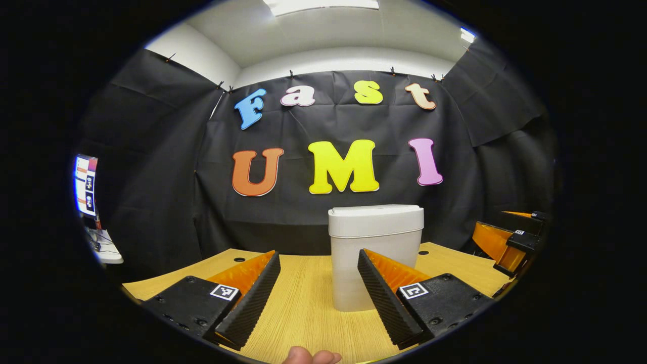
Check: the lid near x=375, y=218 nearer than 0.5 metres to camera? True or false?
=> true
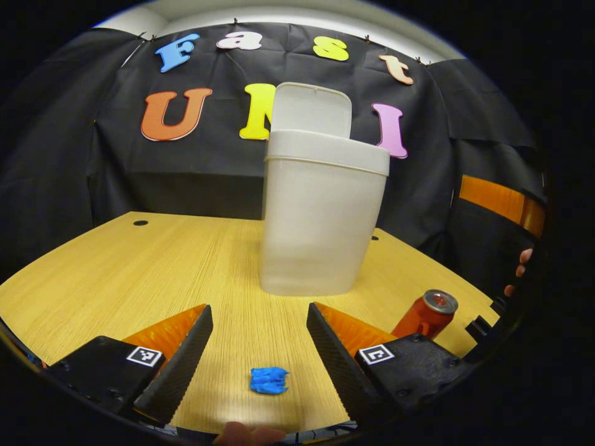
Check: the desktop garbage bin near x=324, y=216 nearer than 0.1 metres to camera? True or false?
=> false
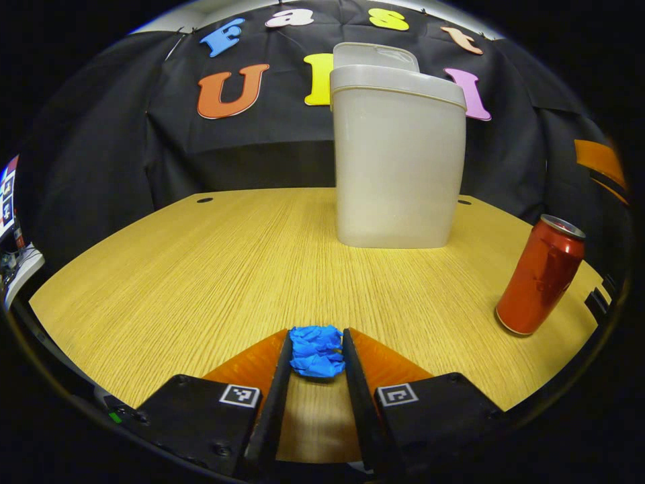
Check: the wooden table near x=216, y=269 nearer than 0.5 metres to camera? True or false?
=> true
